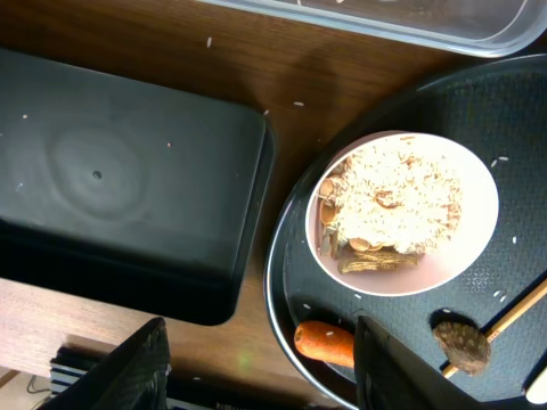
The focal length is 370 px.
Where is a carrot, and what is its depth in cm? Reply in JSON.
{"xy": [325, 342], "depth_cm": 32.1}
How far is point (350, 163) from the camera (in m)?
0.253
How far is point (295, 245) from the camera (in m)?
0.307
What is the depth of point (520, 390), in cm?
35.9
